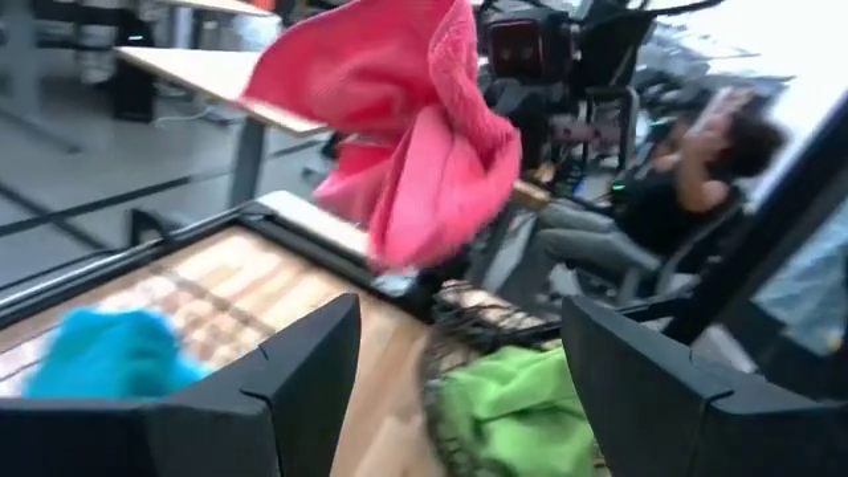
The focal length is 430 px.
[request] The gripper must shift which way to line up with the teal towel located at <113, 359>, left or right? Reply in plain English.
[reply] My answer: left.
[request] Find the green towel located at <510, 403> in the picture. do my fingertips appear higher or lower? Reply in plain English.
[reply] In the picture, the fingertips appear higher than the green towel located at <510, 403>.
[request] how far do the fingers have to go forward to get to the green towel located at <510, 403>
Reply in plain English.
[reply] Something like 31.2 centimetres.
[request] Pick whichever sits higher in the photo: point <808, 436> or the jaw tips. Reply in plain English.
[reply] In the photo, the jaw tips appear higher than point <808, 436>.
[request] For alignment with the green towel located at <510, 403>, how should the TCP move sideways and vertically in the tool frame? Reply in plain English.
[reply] 8.7 centimetres right and 29.4 centimetres down should do it.
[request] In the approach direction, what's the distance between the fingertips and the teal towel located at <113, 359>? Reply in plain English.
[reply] Looks like 19.8 centimetres.
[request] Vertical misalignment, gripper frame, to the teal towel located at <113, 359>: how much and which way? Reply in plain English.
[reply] Just 15.5 centimetres down.
